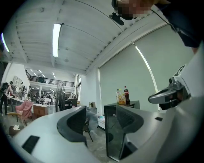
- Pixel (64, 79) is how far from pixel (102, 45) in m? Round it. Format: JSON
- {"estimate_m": 6.3}
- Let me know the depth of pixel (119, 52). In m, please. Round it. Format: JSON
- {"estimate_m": 1.5}
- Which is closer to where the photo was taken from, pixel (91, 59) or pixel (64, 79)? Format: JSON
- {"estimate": "pixel (91, 59)"}
